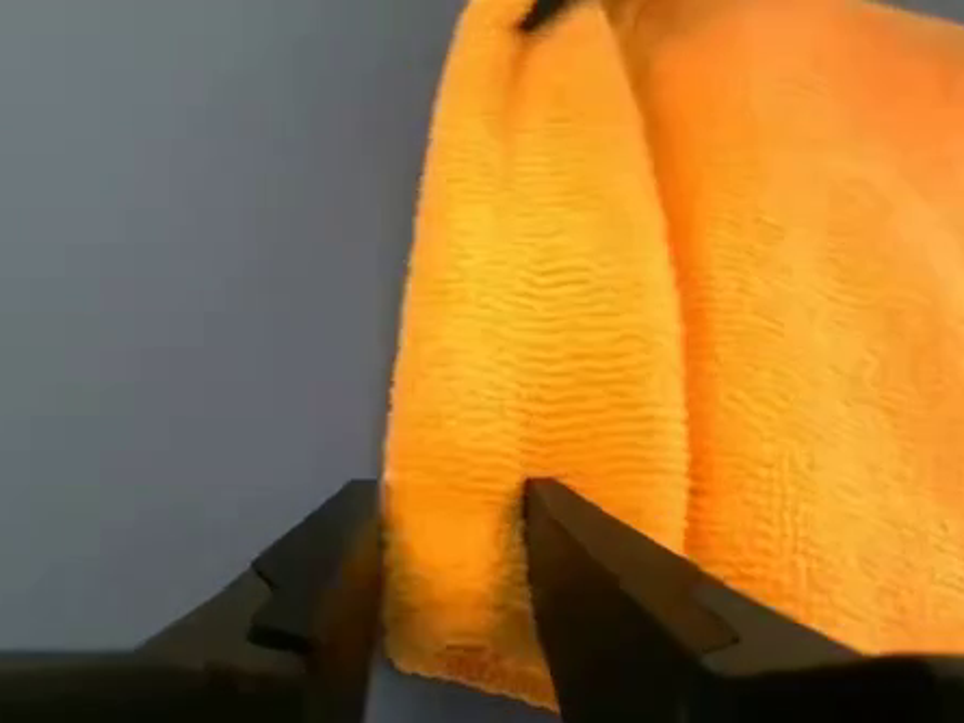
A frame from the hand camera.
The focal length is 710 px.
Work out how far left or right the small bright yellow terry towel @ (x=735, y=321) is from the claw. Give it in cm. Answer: 4.7 cm to the right.
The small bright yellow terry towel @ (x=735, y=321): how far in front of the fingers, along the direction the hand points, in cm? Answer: 1.6 cm.
